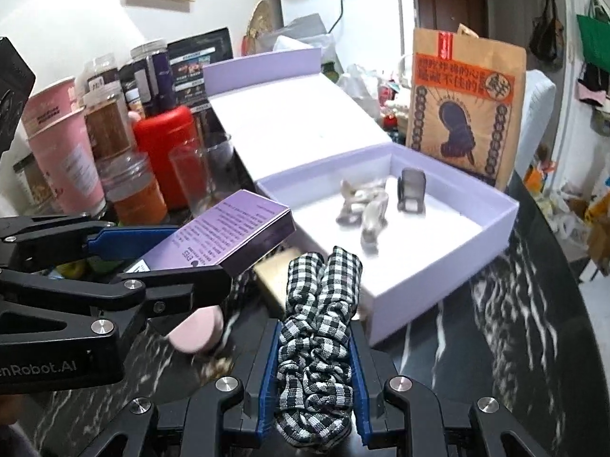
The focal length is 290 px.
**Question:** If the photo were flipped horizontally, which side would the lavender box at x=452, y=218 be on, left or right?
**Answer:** Left.

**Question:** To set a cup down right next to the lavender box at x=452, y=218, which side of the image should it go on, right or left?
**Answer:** Right.

